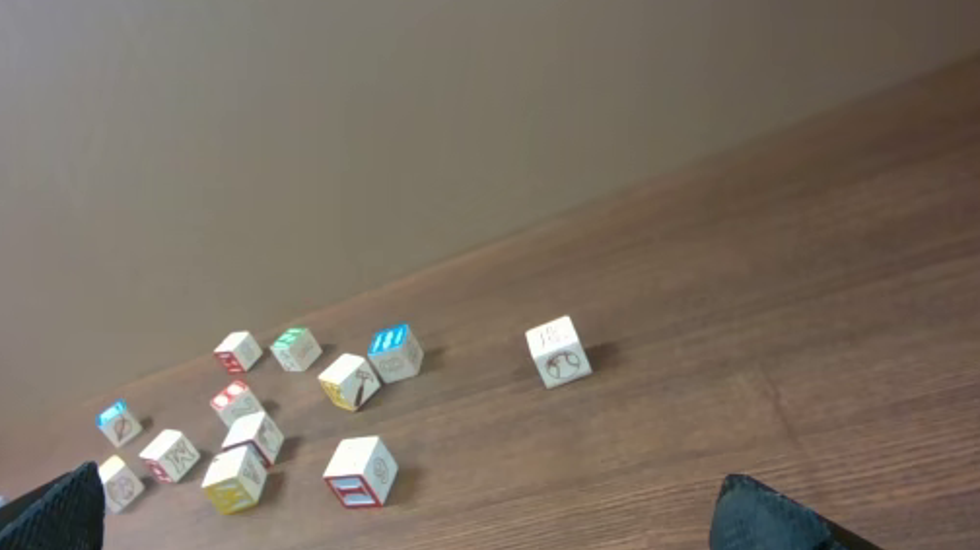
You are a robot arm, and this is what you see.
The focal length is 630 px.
If the frame were rotated by two half-turns, where would the blue-faced cube @ [395, 350] sit relative to the yellow-faced cube @ [234, 479], left or right? Format: JSON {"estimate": "right"}
Scrolling through this picture from its lower end, which of the cream cube @ [360, 477] or the blue-faced cube @ [395, 350] do you come across first? Format: JSON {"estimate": "the cream cube"}
To slide the yellow-faced cube @ [234, 479] to the nearest side edge of the photo, which way should it move, right or left? Format: JSON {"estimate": "left"}
